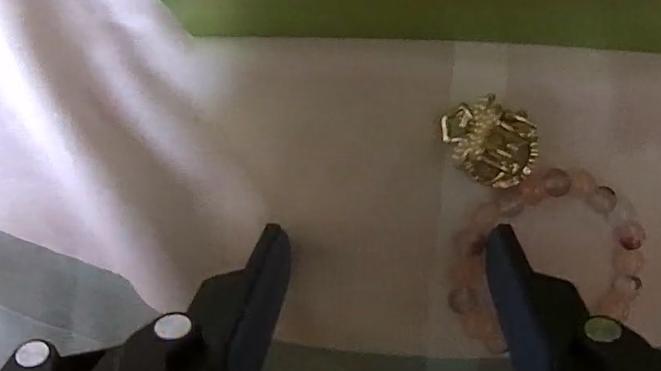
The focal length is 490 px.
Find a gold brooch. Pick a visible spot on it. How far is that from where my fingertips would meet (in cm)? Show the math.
Where the fingertips would meet: pixel (384, 240), depth ≈ 13.1 cm
Gold brooch: pixel (498, 148), depth ≈ 13.1 cm
Ahead = object depth - fingertip depth = 13.1 - 13.1 = 0.0 cm
Right of the fingertips ≈ 3.1 cm
Down from the fingertips ≈ -2.5 cm
Straight-line distance = √(ahead² + right² + down²) = √(0.0² + 3.1² + (-2.5)²) = 4.0 cm
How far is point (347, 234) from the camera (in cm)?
12.7
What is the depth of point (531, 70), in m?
0.139
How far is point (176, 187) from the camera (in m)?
0.127
